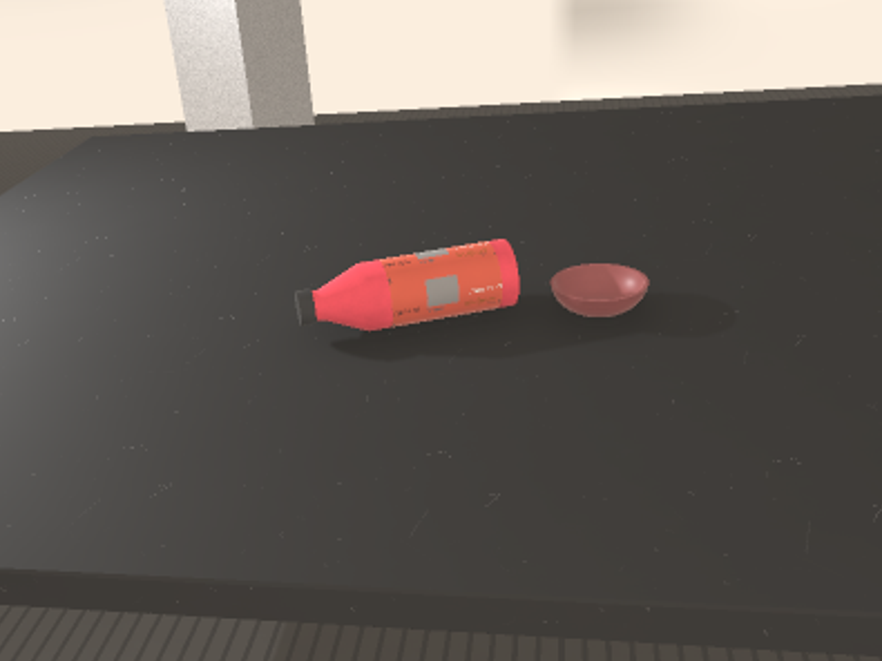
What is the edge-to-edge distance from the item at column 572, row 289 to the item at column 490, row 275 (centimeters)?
Roughly 3 centimetres

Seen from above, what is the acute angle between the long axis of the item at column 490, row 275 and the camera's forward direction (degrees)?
Roughly 75 deg

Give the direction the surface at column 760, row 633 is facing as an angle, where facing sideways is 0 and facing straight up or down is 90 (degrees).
Roughly 0 deg

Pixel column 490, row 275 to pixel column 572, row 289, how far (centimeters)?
Roughly 9 centimetres

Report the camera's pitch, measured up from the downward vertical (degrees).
Roughly 64 deg

